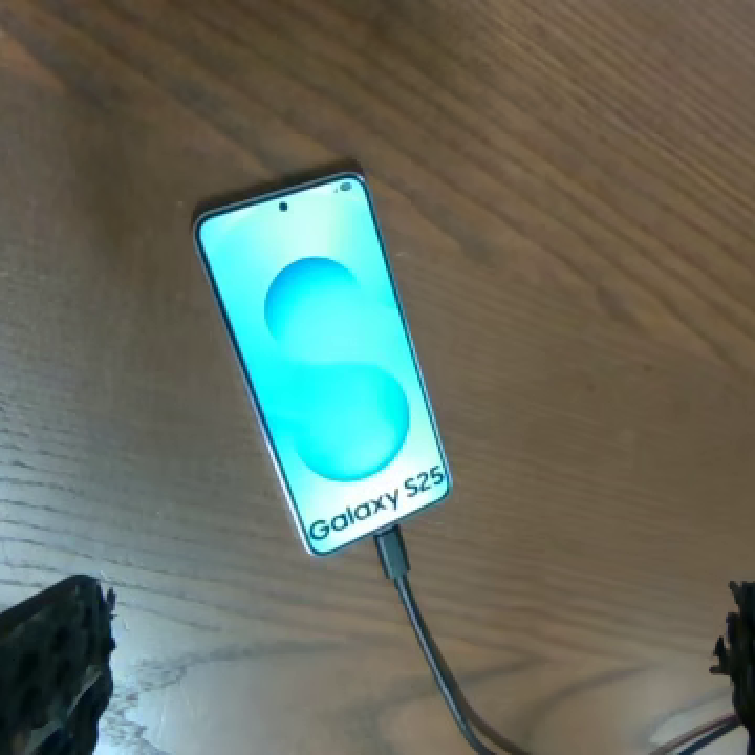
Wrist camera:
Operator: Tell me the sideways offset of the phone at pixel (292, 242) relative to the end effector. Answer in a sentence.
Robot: Compared with the fingertips, the phone sits off to the side by 47mm to the left.
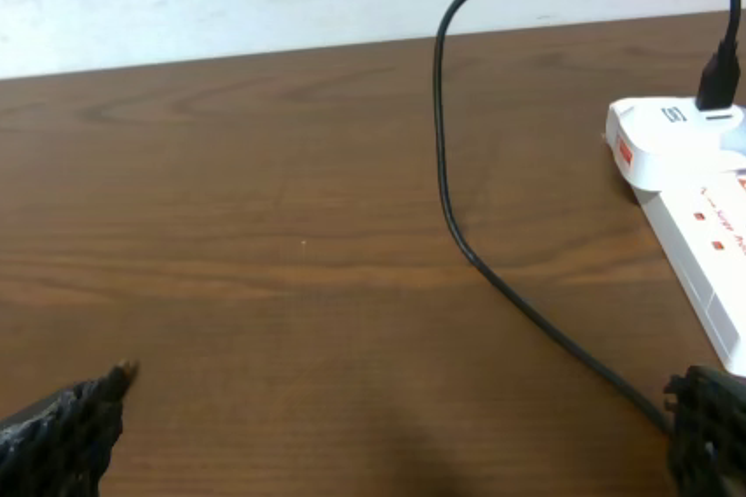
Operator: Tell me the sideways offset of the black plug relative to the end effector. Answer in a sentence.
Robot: Compared with the fingertips, the black plug sits off to the side by 174mm to the right.
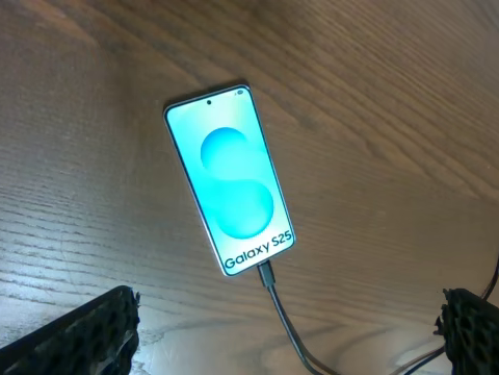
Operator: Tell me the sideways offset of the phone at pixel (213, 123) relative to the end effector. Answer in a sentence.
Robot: Compared with the fingertips, the phone sits off to the side by 57mm to the left.
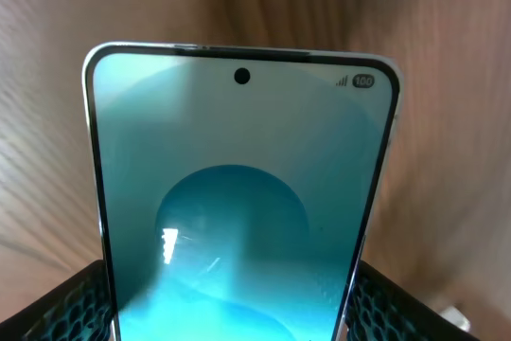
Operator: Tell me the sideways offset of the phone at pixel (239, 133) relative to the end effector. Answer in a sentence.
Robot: Compared with the fingertips, the phone sits off to the side by 5mm to the right.
